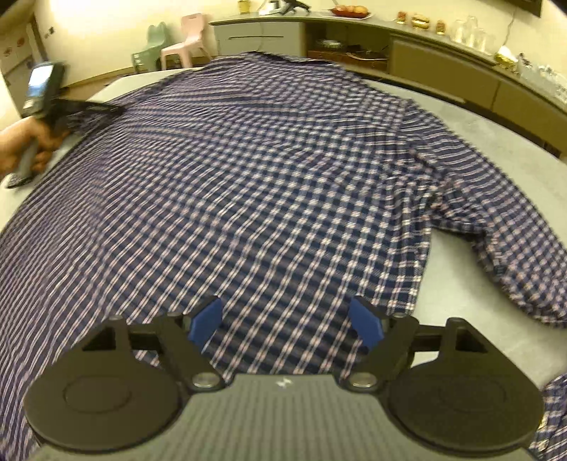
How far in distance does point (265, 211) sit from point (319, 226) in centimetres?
4.5

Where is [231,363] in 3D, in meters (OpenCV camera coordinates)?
(-0.034, 0.074, 0.150)

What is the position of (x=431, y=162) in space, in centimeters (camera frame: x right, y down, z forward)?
(14.4, -8.1, 22.6)

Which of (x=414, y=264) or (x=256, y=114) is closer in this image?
(x=414, y=264)

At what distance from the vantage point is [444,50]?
2.795 feet

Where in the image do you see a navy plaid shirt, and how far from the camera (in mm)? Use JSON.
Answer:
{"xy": [269, 170], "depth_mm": 239}

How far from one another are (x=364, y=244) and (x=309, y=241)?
0.041 metres

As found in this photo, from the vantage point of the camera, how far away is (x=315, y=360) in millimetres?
149

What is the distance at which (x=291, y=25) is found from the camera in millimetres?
1084

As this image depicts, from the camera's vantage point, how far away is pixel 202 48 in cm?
163.8

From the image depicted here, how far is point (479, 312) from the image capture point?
0.527 ft

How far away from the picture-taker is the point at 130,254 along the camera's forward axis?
0.197 meters

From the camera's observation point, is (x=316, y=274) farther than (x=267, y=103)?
No

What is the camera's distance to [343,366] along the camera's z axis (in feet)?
0.479

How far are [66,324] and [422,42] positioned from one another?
1544mm

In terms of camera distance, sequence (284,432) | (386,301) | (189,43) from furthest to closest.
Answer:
(189,43) > (386,301) > (284,432)

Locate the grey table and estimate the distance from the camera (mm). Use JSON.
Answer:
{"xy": [495, 135], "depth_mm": 296}

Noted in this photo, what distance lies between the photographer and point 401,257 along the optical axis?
18.2 cm

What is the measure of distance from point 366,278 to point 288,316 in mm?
60
